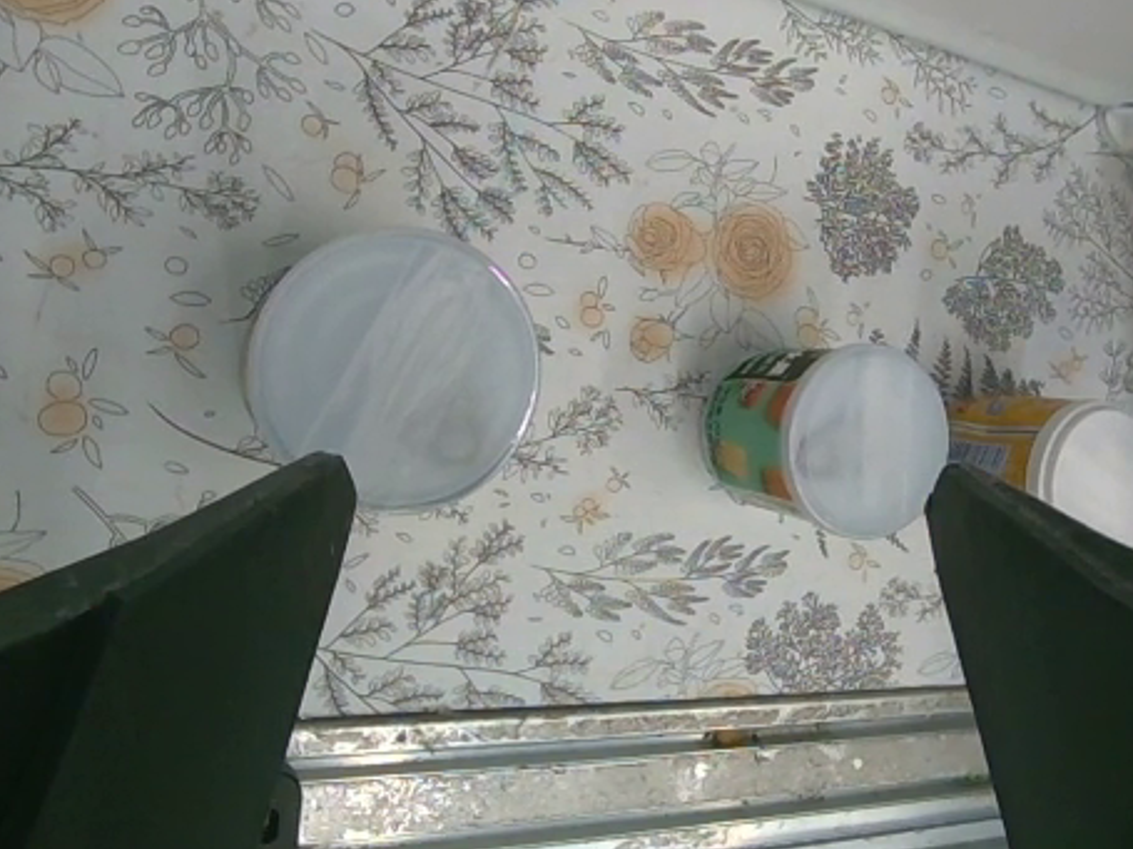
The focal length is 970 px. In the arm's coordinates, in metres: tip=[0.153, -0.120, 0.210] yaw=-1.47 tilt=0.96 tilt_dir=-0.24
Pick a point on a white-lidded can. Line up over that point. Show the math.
White-lidded can: at (389, 357)
Going straight down, the gripper lands at: (443, 435)
Offset right in the picture: about -0.015 m
Offset up in the picture: about 0.021 m
Picture right, in the arm's axes = (cos(yaw), sin(yaw)) = (cos(-1.47), sin(-1.47)) = (0.101, -0.995)
Picture up, in the arm's axes = (-sin(yaw), cos(yaw)) = (0.995, 0.101)
Move = offset right * picture right + offset up * picture up = -0.015 * (0.101, -0.995) + 0.021 * (0.995, 0.101) = (0.019, 0.017) m
Target = tip + move = (0.153, -0.120) + (0.019, 0.017) = (0.172, -0.103) m
Length of the move = sqrt(0.019^2 + 0.017^2) = 0.025 m
Lined up already (within 0.02 m)? 0.025 >= 0.02, so no
